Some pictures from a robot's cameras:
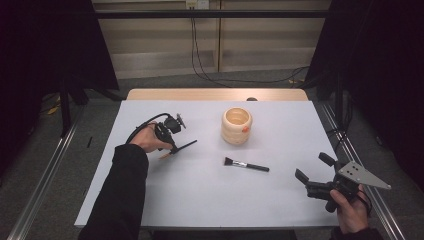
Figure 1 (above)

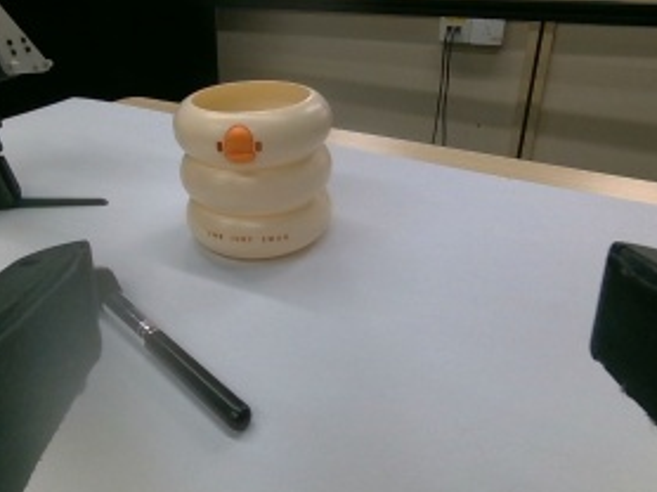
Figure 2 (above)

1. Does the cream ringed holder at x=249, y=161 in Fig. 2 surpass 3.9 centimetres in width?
Yes.
